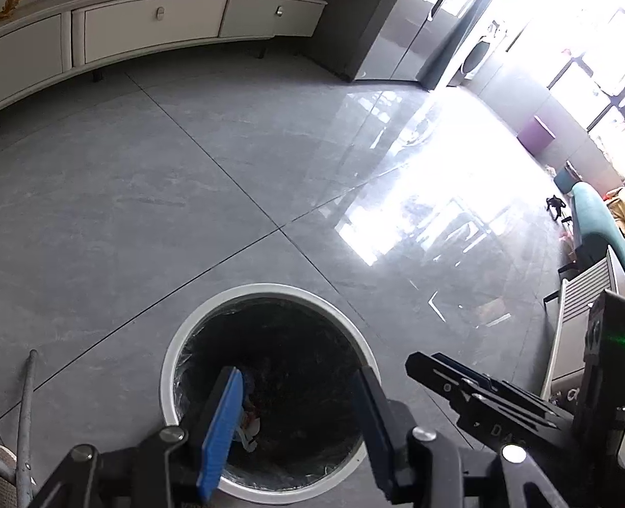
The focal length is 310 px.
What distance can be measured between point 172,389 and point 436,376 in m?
0.245

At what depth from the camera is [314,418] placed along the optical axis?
1.346 ft

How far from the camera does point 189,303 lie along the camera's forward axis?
0.584m

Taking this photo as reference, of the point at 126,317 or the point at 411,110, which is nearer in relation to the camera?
the point at 126,317

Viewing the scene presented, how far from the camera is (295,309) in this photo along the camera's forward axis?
0.383m

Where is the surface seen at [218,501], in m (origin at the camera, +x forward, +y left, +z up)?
(0.393, 0.159, -0.419)

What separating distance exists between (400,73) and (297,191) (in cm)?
140.0

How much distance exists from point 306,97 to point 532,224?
145.2 centimetres

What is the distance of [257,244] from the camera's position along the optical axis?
0.722 m

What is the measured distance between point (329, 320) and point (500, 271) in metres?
1.022

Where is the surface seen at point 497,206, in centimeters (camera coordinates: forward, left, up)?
(140.8, -95.6, 27.2)

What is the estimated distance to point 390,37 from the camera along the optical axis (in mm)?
1299

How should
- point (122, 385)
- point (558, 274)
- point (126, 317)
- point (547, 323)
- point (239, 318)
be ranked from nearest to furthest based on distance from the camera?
point (239, 318)
point (122, 385)
point (126, 317)
point (547, 323)
point (558, 274)

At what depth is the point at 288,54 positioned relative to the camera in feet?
4.808

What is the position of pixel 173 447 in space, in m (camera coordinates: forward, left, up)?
(0.066, 0.037, -0.051)

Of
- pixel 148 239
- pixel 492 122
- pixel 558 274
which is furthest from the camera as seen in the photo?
pixel 492 122

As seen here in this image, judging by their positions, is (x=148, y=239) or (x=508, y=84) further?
(x=508, y=84)

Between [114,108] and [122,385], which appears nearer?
[122,385]

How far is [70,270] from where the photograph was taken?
51.6cm

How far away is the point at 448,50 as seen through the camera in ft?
5.740

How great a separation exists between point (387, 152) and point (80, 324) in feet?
3.840

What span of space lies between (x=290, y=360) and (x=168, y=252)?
363mm

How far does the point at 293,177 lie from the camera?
0.897m
